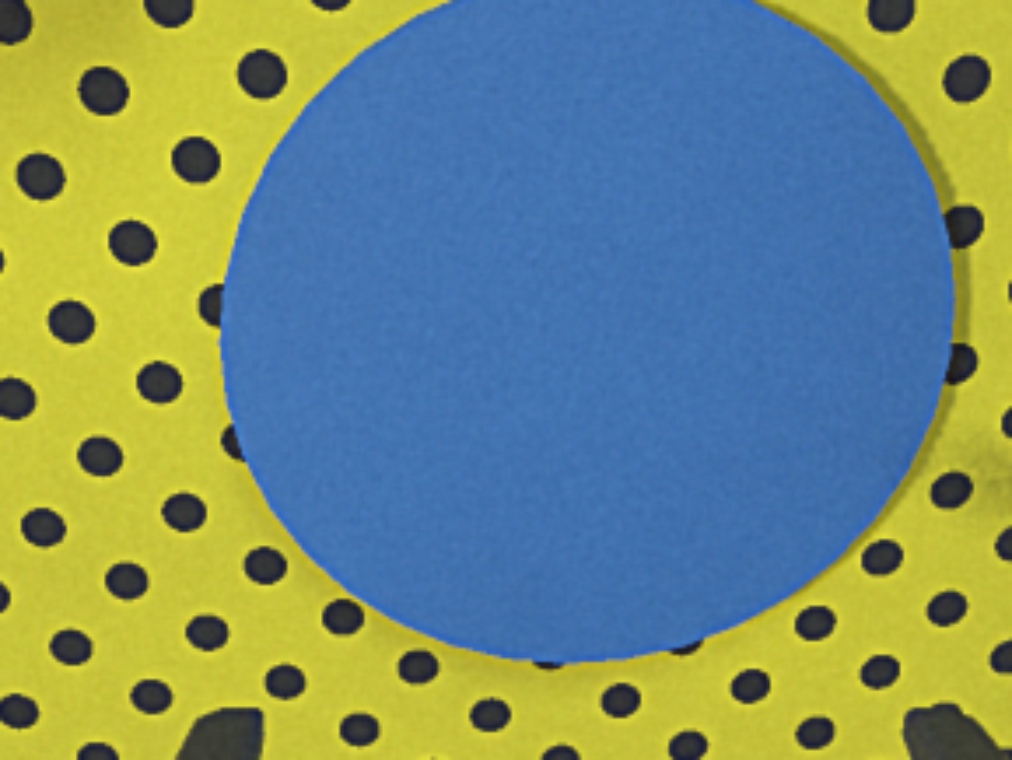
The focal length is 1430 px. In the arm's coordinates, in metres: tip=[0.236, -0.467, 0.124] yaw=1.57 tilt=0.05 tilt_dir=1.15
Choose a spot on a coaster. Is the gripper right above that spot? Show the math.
Coaster: pixel (586, 316)
Where the gripper would land: (501, 328)
Gap right in the image ≈ 0.012 m
Gap up in the image ≈ 0.002 m
Image right, in the arm's axes = (cos(yaw), sin(yaw)) = (cos(1.57), sin(1.57)) = (0.001, 1.000)
Image up, in the arm's axes = (-sin(yaw), cos(yaw)) = (-1.000, 0.001)
Move = gap right × image right + gap up × image up = 0.012 × (0.001, 1.000) + 0.002 × (-1.000, 0.001) = (-0.002, 0.012) m
Goal = tip + move = (0.236, -0.467) + (-0.002, 0.012) = (0.234, -0.455) m
Length of the move = √((-0.002)² + 0.012²) = 0.012 m
Lined up (within 0.02 m)? 0.012 < 0.02, so yes
